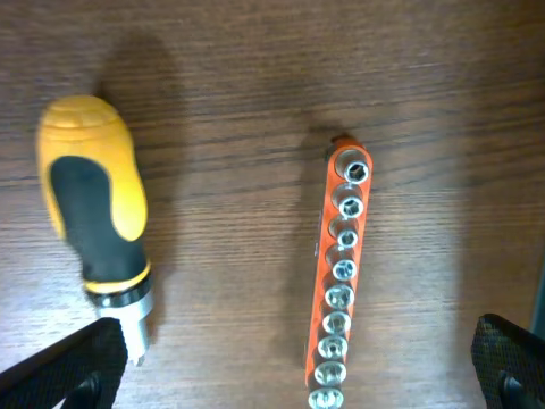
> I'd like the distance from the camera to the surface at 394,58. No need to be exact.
Close to 13 cm.
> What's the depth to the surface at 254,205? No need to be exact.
Maybe 15 cm.
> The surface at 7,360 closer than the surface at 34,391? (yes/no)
no
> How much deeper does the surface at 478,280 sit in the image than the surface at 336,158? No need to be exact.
My estimate is 3 cm.
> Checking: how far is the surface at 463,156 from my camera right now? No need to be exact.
About 14 cm.
